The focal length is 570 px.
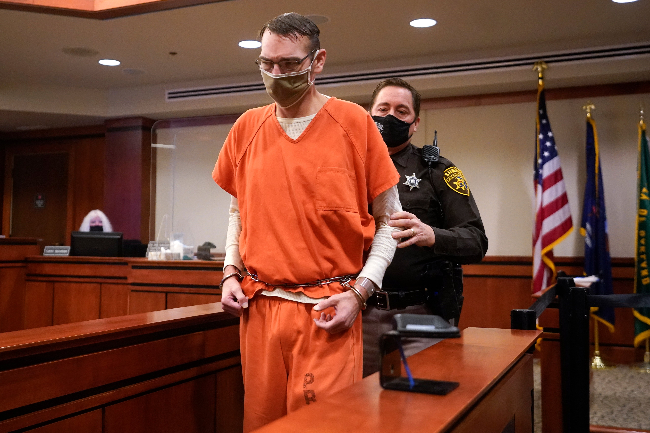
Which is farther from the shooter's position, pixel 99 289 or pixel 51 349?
pixel 99 289

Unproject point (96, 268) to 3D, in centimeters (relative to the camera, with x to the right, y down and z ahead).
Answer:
(-190, 43, 473)

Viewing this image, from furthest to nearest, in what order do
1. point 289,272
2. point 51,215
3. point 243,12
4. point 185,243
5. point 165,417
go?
1. point 51,215
2. point 185,243
3. point 243,12
4. point 165,417
5. point 289,272

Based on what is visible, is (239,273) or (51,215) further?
(51,215)

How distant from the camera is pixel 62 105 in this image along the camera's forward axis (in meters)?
6.76

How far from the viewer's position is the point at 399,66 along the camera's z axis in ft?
18.6

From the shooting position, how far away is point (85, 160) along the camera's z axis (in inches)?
297

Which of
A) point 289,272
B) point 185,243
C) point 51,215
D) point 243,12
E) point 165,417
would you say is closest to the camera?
point 289,272

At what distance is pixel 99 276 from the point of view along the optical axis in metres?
4.71

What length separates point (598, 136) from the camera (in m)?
5.32

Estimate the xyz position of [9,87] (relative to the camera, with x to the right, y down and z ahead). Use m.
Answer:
(-3.69, -1.51, 6.63)

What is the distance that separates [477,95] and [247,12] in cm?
253

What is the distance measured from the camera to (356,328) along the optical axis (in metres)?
1.30

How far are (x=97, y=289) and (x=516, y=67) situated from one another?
165 inches

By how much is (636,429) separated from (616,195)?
3.06 meters

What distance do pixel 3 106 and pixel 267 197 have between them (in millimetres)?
6571

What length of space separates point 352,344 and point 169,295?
3.02m

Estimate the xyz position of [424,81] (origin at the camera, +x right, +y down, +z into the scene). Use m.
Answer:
(0.97, -1.33, 5.55)

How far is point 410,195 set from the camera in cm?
177

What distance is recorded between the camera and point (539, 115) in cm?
506

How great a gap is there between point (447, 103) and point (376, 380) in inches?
202

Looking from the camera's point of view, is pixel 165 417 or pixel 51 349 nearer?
pixel 51 349

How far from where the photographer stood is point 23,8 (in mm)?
4340
